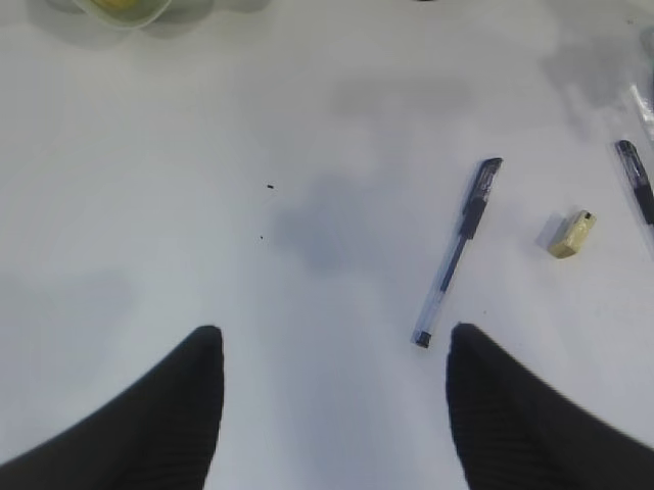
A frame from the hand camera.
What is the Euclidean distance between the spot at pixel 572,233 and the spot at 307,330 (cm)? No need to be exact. 19 centimeters
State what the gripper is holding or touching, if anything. Nothing; the gripper is empty.
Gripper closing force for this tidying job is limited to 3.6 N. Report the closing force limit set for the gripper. 3.6 N
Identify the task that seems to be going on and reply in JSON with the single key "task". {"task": "picking up or tidying small items on a table"}
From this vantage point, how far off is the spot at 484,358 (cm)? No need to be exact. 10 centimeters
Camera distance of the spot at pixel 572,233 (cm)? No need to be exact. 35 centimeters
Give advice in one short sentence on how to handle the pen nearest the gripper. Grasp it gently across the middle of its barrel so it doesn't roll or slip.
